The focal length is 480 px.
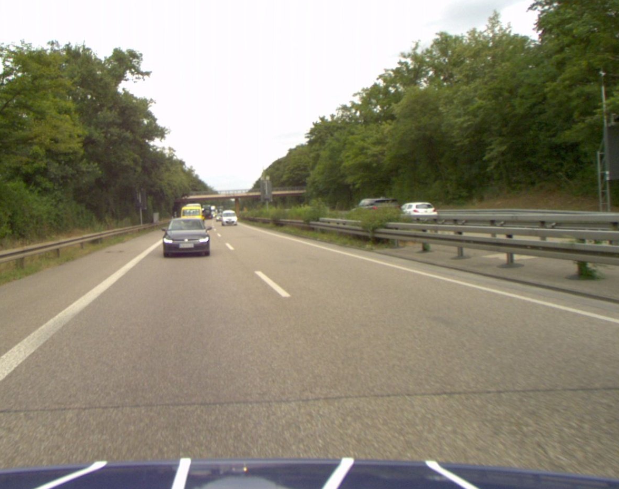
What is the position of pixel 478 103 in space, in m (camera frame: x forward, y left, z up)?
(43.42, -12.93, 11.60)

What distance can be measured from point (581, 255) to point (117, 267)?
1316 cm

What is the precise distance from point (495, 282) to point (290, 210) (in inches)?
1121

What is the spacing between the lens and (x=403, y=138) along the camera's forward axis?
53.8 meters

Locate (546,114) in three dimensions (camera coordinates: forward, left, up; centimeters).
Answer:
(3789, -1543, 910)

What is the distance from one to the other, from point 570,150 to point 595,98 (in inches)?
240

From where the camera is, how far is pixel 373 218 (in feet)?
61.6

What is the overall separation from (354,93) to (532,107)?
45.8m

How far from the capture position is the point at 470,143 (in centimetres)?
4936

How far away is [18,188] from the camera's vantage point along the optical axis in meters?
24.7

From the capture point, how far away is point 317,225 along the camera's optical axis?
88.8 ft

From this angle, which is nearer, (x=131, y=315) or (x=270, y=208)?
(x=131, y=315)

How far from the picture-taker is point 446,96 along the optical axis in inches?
1797

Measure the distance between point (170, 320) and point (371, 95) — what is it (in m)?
73.8

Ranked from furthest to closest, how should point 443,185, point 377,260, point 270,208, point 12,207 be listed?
point 443,185
point 270,208
point 12,207
point 377,260

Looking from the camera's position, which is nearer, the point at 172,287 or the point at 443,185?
the point at 172,287

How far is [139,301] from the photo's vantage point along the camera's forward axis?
8.78 m

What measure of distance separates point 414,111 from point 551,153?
14717mm

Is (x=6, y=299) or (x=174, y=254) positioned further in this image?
(x=174, y=254)

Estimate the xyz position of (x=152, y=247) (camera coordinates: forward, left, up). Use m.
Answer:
(22.66, 7.85, -0.19)

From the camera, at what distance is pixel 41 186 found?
25947 millimetres

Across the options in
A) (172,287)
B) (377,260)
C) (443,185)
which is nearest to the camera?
(172,287)

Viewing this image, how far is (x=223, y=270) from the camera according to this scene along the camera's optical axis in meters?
11.0
